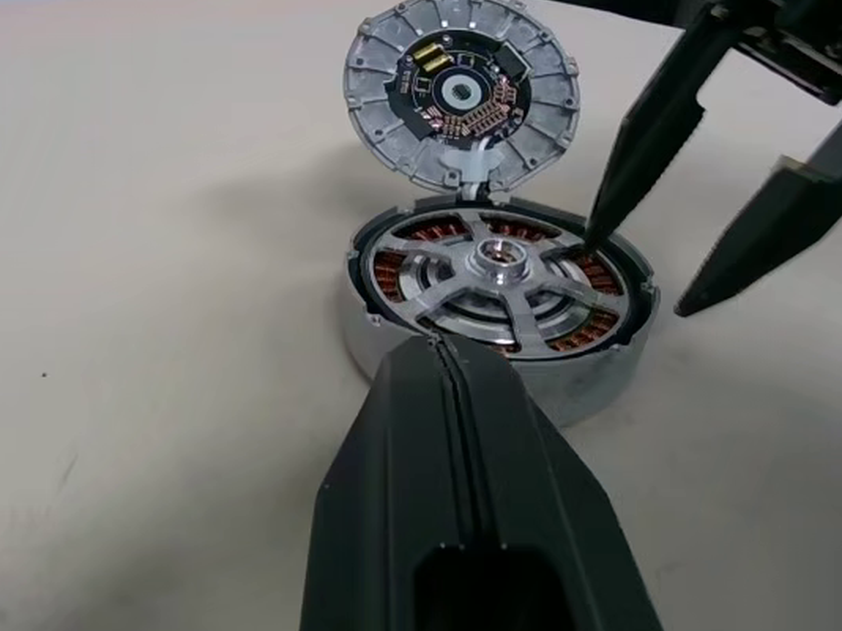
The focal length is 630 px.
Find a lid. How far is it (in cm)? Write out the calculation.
Pixel: (462, 89)
Endpoints: (345, 65), (577, 118)
Apparent size = √((577 - 345)² + (118 - 65)²) = 238 px
True size ≈ 8.1 cm
Distance = focal length × true size / apparent size = 630 × 8.1 / 238 = 21.4 cm
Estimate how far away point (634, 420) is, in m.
0.169
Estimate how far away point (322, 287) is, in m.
0.213
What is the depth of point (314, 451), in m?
0.155
